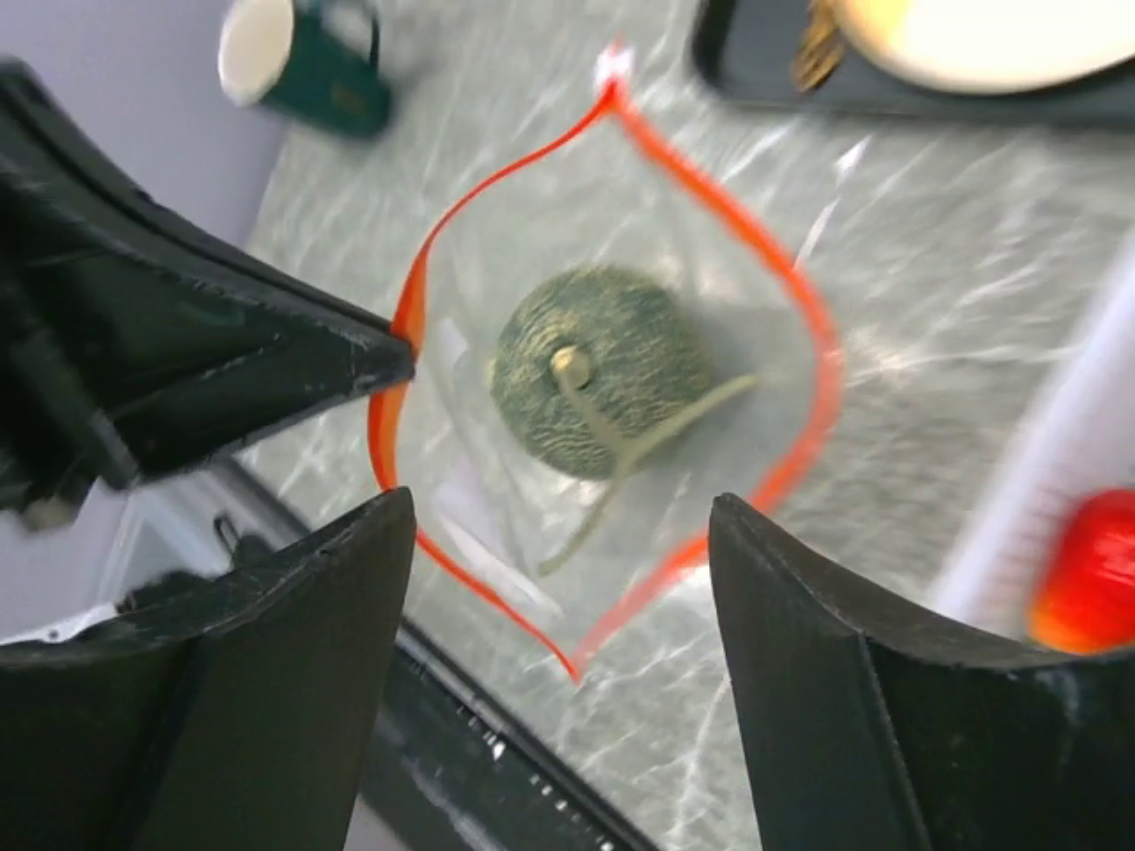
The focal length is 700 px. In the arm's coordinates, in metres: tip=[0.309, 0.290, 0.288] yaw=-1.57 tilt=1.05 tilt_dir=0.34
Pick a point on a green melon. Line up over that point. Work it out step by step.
Green melon: at (605, 327)
Going straight down, the gripper lands at: (832, 489)
Offset right in the picture ≈ -0.092 m
Offset up in the picture ≈ 0.085 m
Picture right, in the arm's axes = (cos(yaw), sin(yaw)) = (cos(-1.57), sin(-1.57)) = (0.001, -1.000)
Picture up, in the arm's axes = (-sin(yaw), cos(yaw)) = (1.000, 0.001)
Move = offset right × picture right + offset up × picture up = -0.092 × (0.001, -1.000) + 0.085 × (1.000, 0.001) = (0.085, 0.092) m
Goal = tip + move = (0.309, 0.290) + (0.085, 0.092) = (0.394, 0.382) m
Distance to move = √(0.085² + 0.092²) = 0.125 m
Lined up already (within 0.02 m)? 0.125 ≥ 0.02, so no
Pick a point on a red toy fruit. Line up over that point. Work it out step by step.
Red toy fruit: at (1086, 601)
Going straight down, the gripper lands at: (832, 489)
Offset right in the picture ≈ 0.111 m
Offset up in the picture ≈ -0.045 m
Picture right, in the arm's axes = (cos(yaw), sin(yaw)) = (cos(-1.57), sin(-1.57)) = (0.001, -1.000)
Picture up, in the arm's axes = (-sin(yaw), cos(yaw)) = (1.000, 0.001)
Move = offset right × picture right + offset up × picture up = 0.111 × (0.001, -1.000) + (-0.045) × (1.000, 0.001) = (-0.045, -0.111) m
Goal = tip + move = (0.309, 0.290) + (-0.045, -0.111) = (0.264, 0.179) m
Distance to move = √((-0.045)² + (-0.111)²) = 0.120 m
Lined up already (within 0.02 m)? 0.120 ≥ 0.02, so no
